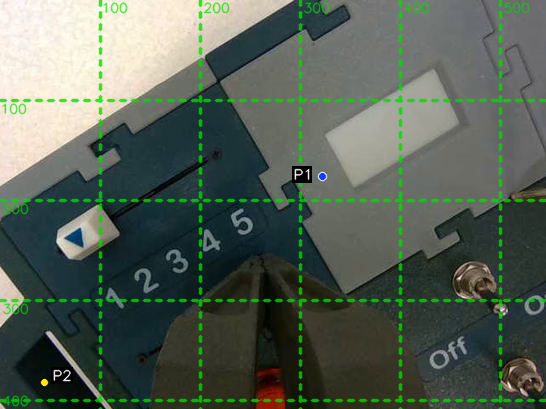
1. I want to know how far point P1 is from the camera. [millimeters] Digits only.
147
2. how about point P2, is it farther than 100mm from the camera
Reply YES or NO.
YES
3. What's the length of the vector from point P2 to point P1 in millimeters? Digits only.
148
